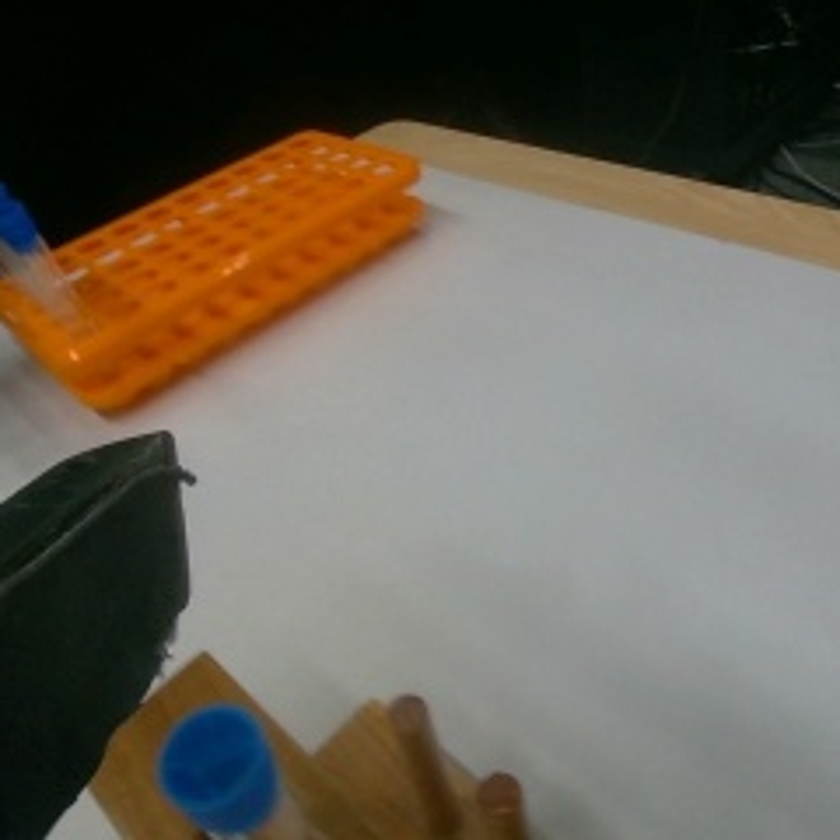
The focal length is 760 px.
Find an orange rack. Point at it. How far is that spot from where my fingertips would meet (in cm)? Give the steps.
Where the fingertips would meet: at (534, 463), depth ≈ 11.2 cm
Orange rack: at (194, 271), depth ≈ 41.5 cm
Forward = object depth − fingertip depth = 41.5 − 11.2 = 30.3 cm
Right of the fingertips ≈ -16.2 cm
Down from the fingertips ≈ -8.7 cm
Distance = √(forward² + right² + down²) = √(30.3² + (-16.2)² + (-8.7)²) = 35.4 cm
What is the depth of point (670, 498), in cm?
30.2
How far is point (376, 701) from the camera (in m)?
0.24
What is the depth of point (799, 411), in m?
0.33
